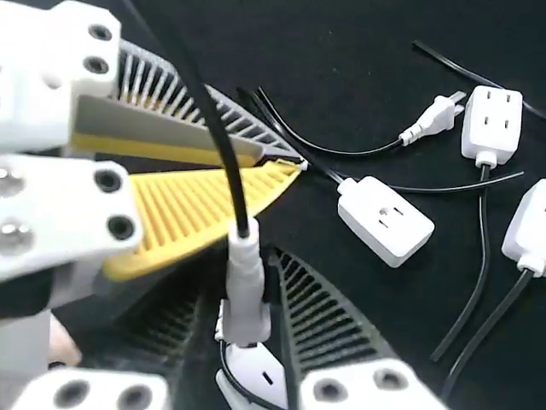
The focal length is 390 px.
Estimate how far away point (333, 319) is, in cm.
9.5
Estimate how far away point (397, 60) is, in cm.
30.4
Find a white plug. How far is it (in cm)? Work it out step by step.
Position in the image: (437, 119)
Endpoints: (419, 138), (463, 92)
Size in the image = sqrt((463 - 419)**2 + (138 - 92)**2) = 64 px
Real size ~ 4.3 cm
Depth = focal length * real size / size in the image = 390 * 4.3 / 64 = 26.2 cm
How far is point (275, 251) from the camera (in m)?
0.13
